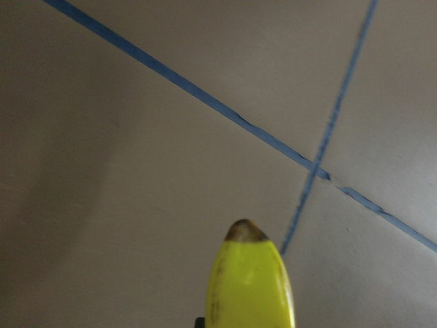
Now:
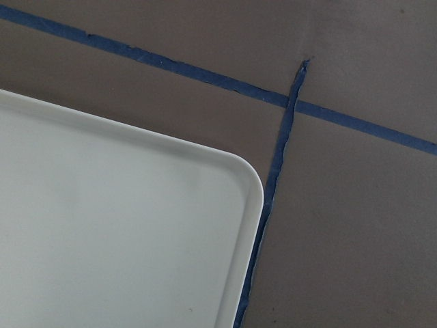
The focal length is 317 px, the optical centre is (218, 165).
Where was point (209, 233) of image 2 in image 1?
out of view
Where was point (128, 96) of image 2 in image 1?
out of view
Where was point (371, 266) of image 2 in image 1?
out of view
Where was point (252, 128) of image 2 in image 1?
out of view
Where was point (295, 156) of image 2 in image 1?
out of view
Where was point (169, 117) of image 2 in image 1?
out of view
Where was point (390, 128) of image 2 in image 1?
out of view
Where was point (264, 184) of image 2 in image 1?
out of view
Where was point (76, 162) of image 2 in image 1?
out of view
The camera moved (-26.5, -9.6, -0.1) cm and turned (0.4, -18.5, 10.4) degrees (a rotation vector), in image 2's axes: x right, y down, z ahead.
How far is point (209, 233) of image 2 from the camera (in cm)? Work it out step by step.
In image 1: out of view, so can't triangulate
Depth ~ 24.6 cm
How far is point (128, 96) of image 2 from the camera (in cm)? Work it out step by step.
In image 1: out of view, so can't triangulate
Depth ~ 24.1 cm
